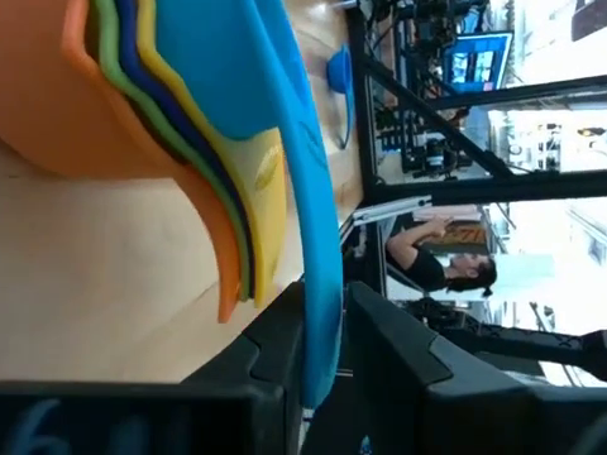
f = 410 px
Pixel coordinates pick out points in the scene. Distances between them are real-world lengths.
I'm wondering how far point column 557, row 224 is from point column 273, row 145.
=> approx. 485.3cm
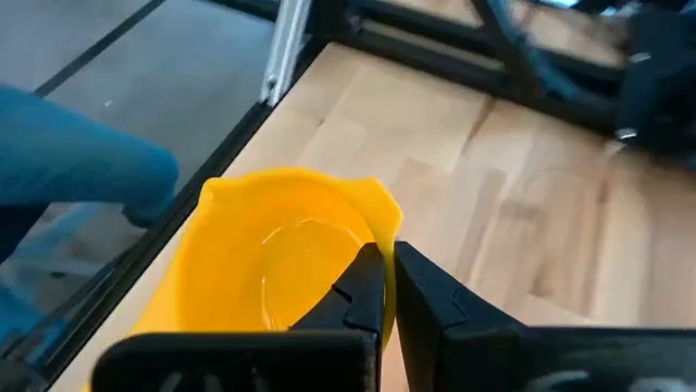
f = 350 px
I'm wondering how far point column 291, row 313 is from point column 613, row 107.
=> approx. 34.8cm
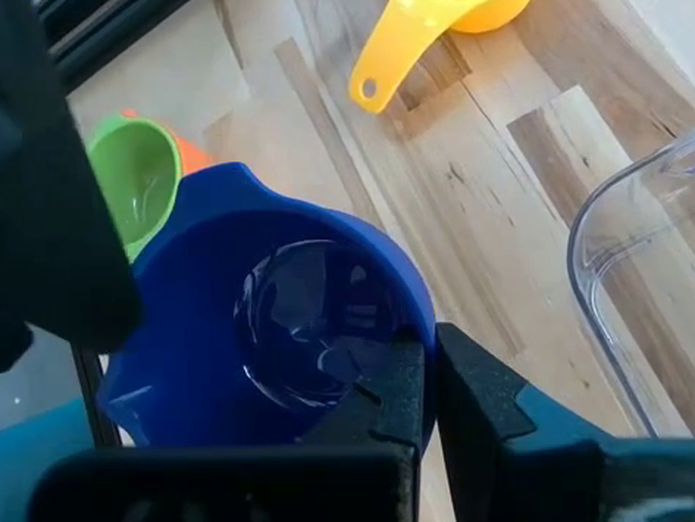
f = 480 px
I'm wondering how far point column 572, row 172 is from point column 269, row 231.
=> approx. 18.3cm
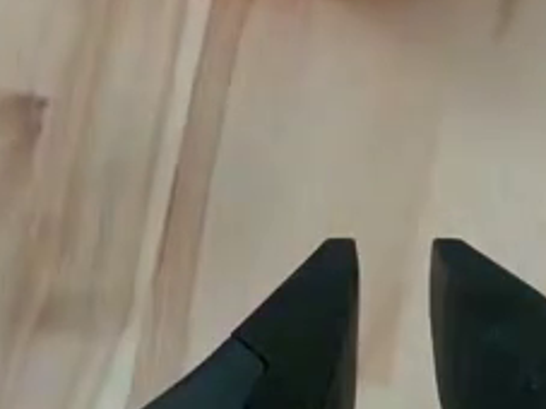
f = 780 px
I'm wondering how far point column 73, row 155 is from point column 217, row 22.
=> approx. 6.4cm
